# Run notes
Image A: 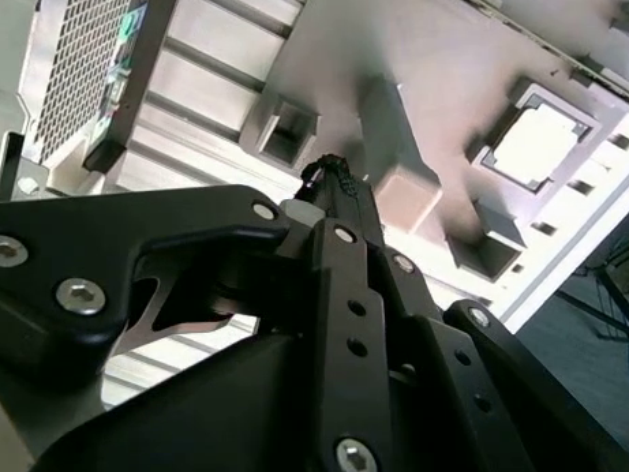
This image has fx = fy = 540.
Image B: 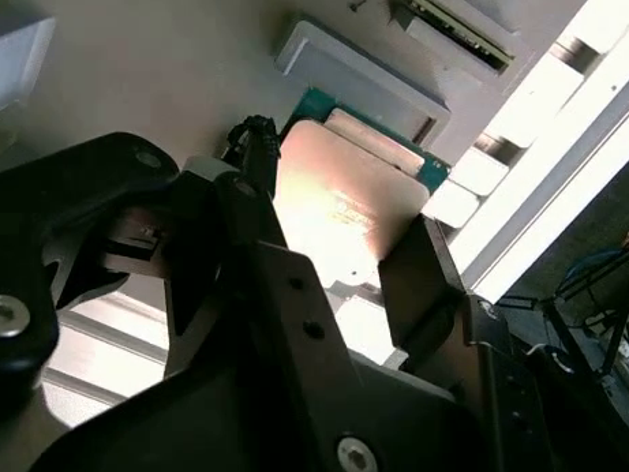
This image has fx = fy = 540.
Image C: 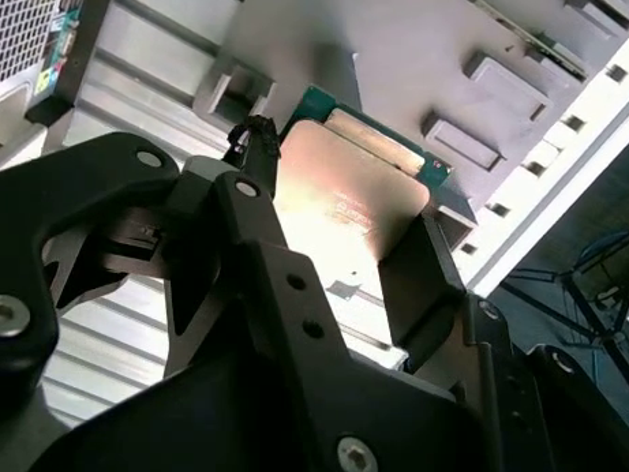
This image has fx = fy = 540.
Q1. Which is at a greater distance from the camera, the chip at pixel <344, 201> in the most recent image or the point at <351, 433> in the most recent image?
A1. The chip at pixel <344, 201> in the most recent image.

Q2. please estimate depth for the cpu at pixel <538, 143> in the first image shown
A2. 0.353 metres.

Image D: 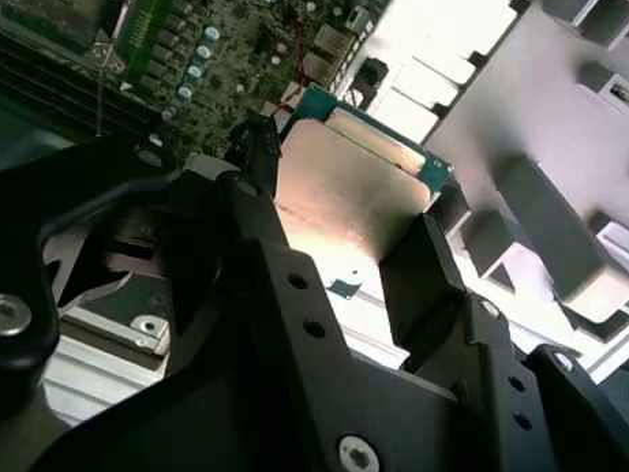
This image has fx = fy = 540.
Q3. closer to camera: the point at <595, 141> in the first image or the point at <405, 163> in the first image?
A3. The point at <405, 163> in the first image.

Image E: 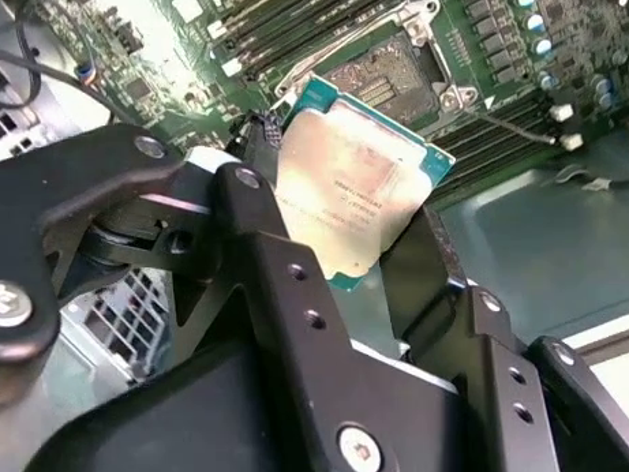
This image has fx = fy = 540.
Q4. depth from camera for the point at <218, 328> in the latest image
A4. 0.095 metres.

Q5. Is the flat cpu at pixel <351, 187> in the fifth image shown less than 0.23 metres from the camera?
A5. Yes.

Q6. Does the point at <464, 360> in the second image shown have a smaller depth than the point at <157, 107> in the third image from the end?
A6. Yes.

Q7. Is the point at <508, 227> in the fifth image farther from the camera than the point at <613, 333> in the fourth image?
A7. No.

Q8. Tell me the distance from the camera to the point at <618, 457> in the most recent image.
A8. 0.096 metres.

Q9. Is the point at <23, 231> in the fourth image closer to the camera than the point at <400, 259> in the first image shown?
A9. Yes.

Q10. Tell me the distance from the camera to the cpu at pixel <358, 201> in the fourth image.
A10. 0.151 metres.

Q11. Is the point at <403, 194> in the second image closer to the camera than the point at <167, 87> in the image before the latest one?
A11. Yes.

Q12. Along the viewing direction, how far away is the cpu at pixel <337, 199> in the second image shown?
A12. 0.148 metres.

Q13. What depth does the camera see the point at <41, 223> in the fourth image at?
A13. 0.080 metres.

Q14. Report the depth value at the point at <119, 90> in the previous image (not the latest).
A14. 0.341 metres.

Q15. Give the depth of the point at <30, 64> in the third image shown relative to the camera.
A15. 0.288 metres.

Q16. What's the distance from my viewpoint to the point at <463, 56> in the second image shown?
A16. 0.154 metres.

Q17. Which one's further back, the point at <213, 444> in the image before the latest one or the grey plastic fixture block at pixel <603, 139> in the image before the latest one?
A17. The grey plastic fixture block at pixel <603, 139> in the image before the latest one.

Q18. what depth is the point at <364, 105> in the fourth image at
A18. 0.194 metres.

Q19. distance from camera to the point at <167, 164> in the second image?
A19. 0.110 metres.

